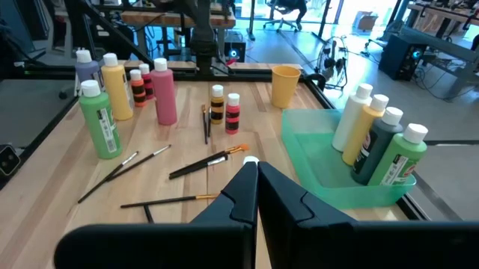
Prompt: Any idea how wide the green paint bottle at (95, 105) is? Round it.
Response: roughly 2 inches

